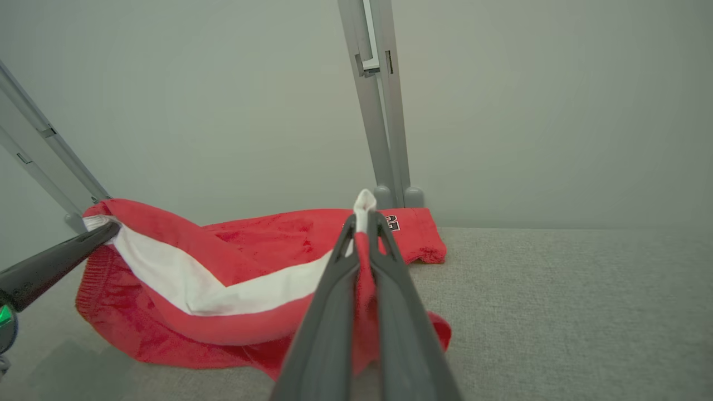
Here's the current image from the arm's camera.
Say which is nearer to the lens: the spot at (150, 72) or the spot at (561, 170). Tell me briefly. Answer: Closer: the spot at (561, 170)
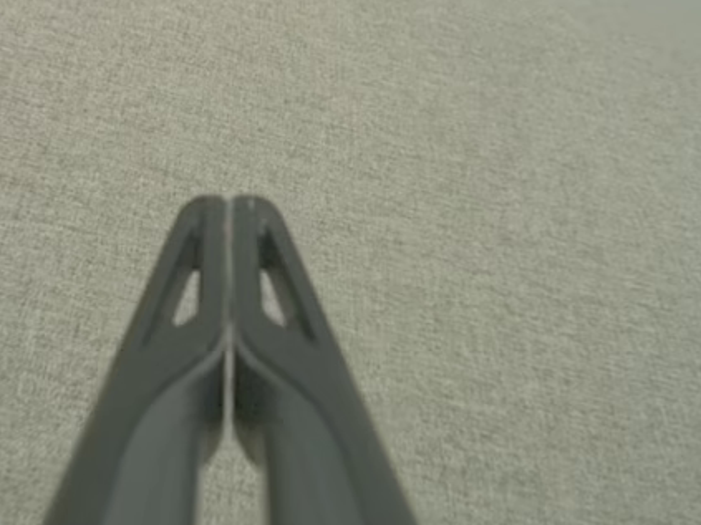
Say which is nearer to the lens: the spot at (55, 293) or the spot at (430, 120). Tell me briefly. Answer: Closer: the spot at (55, 293)
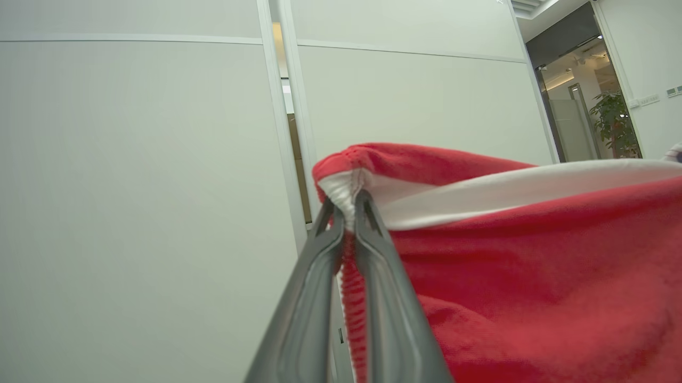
Say which is nearer to the lens: the spot at (159, 267) or the spot at (277, 65). Tell me briefly. Answer: Closer: the spot at (159, 267)
